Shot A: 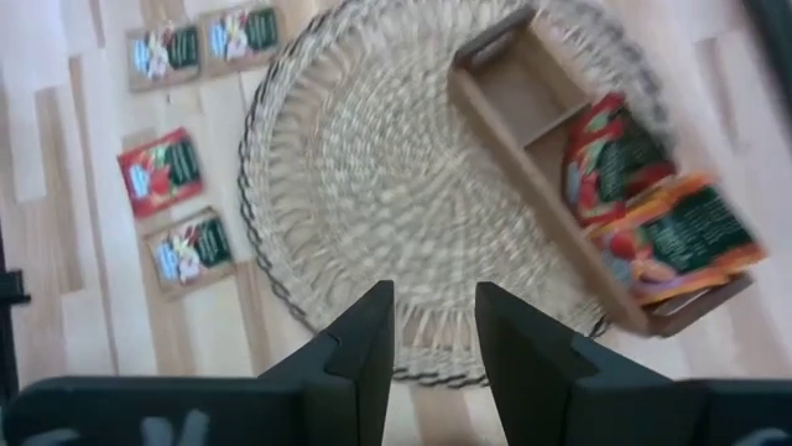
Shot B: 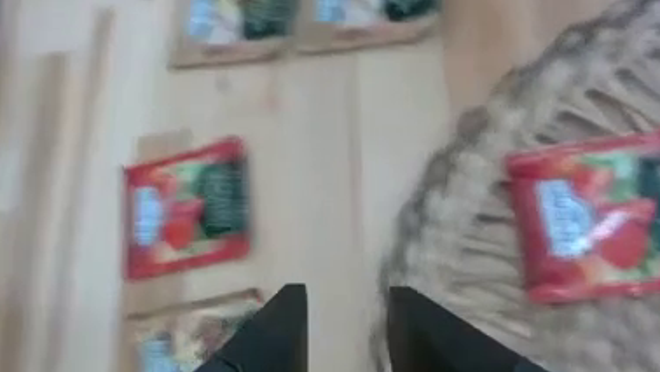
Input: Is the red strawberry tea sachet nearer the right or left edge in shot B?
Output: right
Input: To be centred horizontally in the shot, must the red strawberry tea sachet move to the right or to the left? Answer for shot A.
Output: right
